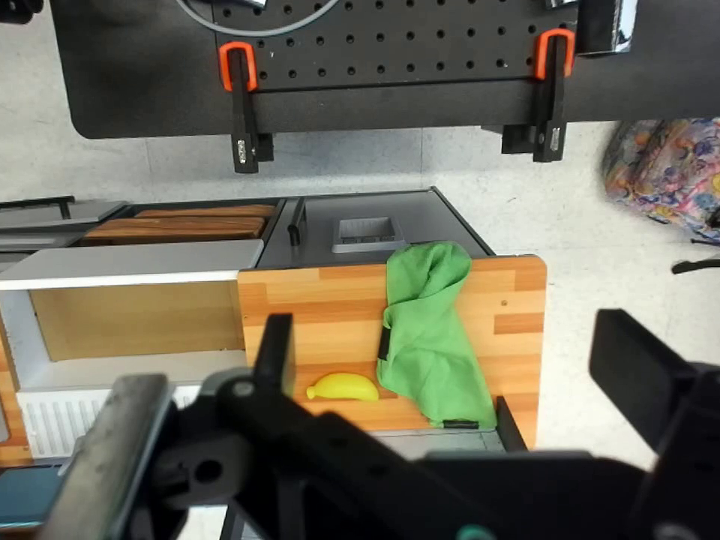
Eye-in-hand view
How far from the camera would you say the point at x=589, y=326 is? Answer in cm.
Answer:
134.5 centimetres
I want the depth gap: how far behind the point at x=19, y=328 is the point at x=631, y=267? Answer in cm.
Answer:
53.6 centimetres
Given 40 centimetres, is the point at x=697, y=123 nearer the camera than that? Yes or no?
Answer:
no
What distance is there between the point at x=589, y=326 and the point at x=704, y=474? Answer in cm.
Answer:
136.4 centimetres
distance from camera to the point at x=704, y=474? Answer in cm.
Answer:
8.3 centimetres
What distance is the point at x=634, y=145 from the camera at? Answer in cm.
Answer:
115.7 centimetres
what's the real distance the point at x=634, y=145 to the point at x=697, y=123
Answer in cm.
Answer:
12.1 centimetres
